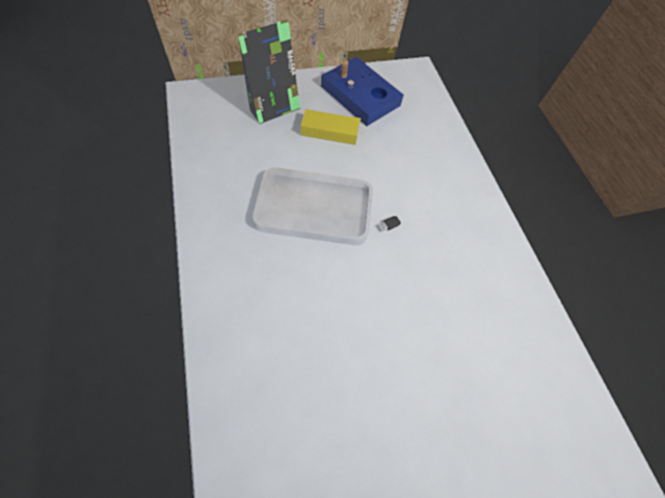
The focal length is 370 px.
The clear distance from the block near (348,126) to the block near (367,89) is 1.4 centimetres.
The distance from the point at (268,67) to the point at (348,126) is 16.3 centimetres.
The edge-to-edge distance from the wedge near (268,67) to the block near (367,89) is 6.5 centimetres.
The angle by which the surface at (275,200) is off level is 0°.
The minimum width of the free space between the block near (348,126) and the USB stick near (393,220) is 16.1 centimetres.
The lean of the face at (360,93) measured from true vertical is 90°.
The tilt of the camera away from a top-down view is 27°.
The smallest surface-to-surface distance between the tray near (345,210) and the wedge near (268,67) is 11.7 centimetres.
